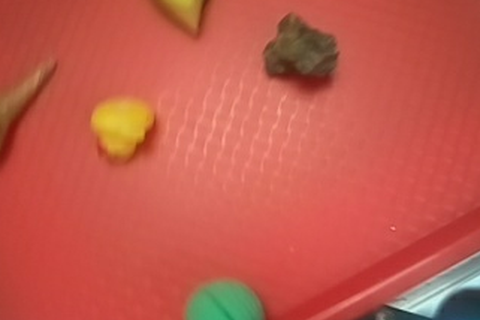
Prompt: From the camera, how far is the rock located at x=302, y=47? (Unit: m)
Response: Approx. 0.244 meters

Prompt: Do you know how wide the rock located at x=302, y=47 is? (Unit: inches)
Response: Approx. 1.4 inches

